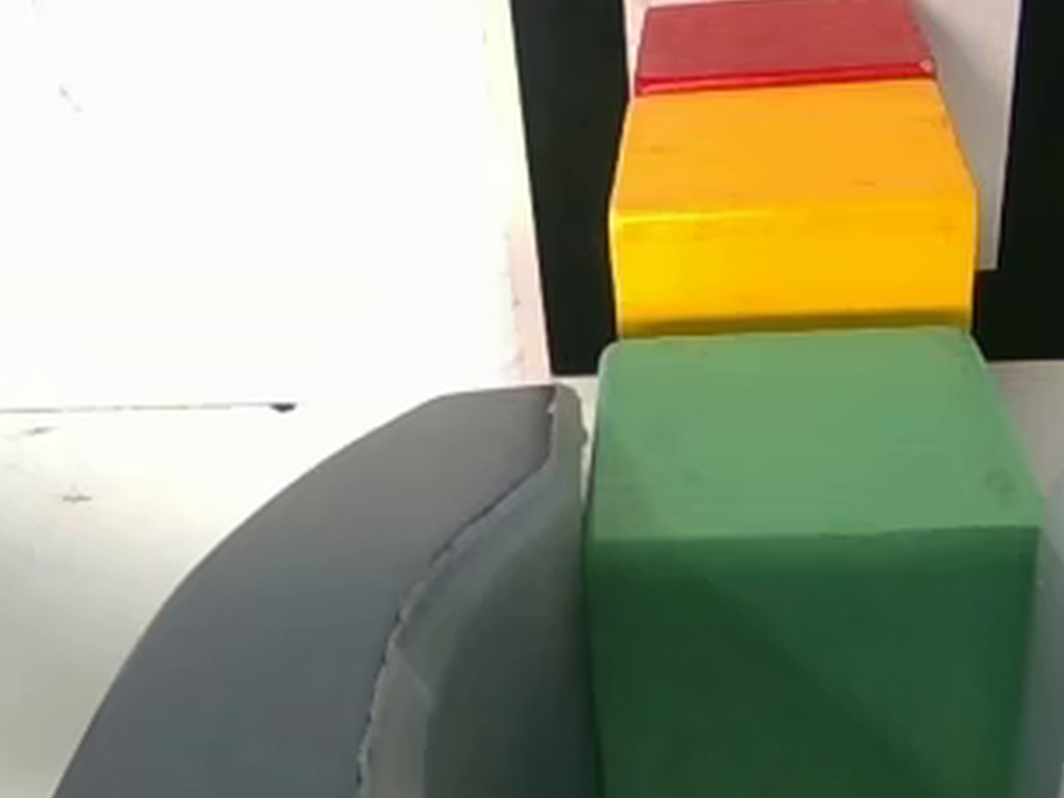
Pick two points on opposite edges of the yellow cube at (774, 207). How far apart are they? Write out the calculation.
Physical size ~ 3.7 cm
Edges: (613, 213), (973, 200)
Size in pixels = sqrt((973 - 613)**2 + (213 - 200)**2) = 360 px
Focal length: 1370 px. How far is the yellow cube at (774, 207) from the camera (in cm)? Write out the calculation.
Distance from the camera = focal length * physical size / size in pixels = 1370 * 3.7 / 360 = 14.1 cm
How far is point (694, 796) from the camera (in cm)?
11.6
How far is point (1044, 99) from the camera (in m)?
0.217
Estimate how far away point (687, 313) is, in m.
0.146
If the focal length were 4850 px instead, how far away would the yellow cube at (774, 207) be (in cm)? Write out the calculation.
Distance from the camera = focal length * physical size / size in pixels = 4850 * 3.7 / 360 = 49.8 cm
